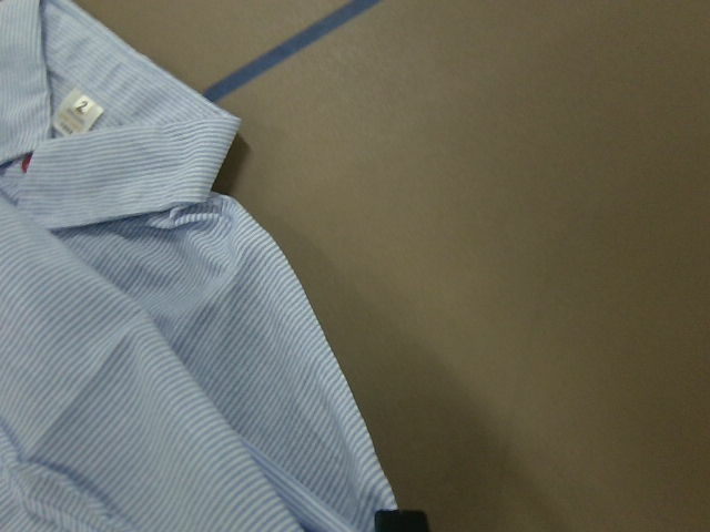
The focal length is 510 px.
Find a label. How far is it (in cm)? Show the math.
Position in the image: (78, 113)
Edge pixels: (61, 133), (89, 98)
Apparent span = √((89 − 61)² + (133 − 98)²) = 45 px
Real span ≈ 2.3 cm
Distance from the camera = focal length × real span ÷ apparent span = 510 × 2.3 ÷ 45 = 26.1 cm
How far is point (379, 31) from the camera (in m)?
0.264
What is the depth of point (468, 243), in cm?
23.1
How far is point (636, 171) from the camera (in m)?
0.231
